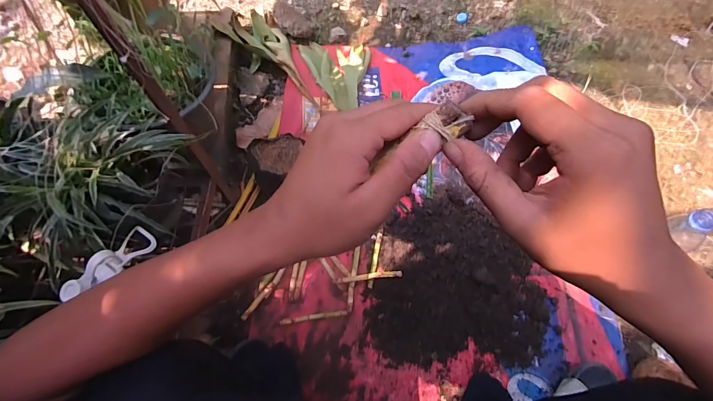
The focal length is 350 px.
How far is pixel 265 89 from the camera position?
100.0 centimetres

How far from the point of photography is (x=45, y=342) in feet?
0.772

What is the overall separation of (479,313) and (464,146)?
22.20 inches

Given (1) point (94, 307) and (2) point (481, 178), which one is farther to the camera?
(1) point (94, 307)

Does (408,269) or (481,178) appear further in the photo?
(408,269)

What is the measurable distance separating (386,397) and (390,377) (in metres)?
0.035

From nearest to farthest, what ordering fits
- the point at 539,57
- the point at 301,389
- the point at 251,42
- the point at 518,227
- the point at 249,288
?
1. the point at 518,227
2. the point at 301,389
3. the point at 249,288
4. the point at 539,57
5. the point at 251,42

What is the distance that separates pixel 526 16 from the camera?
1.060 metres

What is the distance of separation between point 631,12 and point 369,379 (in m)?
1.353

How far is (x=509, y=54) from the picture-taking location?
0.987 metres

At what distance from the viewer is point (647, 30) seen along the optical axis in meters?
1.051

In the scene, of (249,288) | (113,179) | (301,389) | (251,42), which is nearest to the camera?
(113,179)

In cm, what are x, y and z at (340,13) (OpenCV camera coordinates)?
(-5.5, -64.5, 119.5)

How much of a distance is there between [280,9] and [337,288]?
886 mm

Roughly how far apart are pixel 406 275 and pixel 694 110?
882 mm

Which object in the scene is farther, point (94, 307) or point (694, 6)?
point (694, 6)

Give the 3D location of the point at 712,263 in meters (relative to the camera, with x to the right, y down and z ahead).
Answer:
(0.734, 0.129, 0.714)

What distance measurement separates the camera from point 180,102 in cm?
71.2

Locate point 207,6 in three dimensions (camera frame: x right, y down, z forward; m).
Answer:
(-0.528, -0.687, 1.227)

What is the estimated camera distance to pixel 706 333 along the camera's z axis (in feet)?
0.595

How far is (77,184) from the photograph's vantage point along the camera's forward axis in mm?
539

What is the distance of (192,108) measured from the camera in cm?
64.6

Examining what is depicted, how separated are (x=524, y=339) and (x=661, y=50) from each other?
0.957 meters
